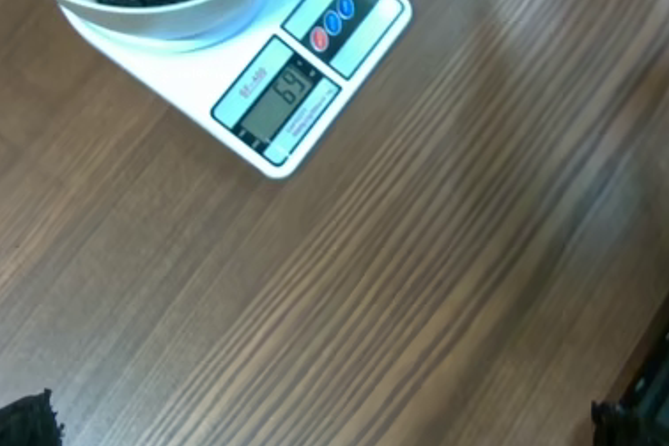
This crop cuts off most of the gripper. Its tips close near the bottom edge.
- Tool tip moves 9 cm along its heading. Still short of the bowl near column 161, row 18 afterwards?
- yes
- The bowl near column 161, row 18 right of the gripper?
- no
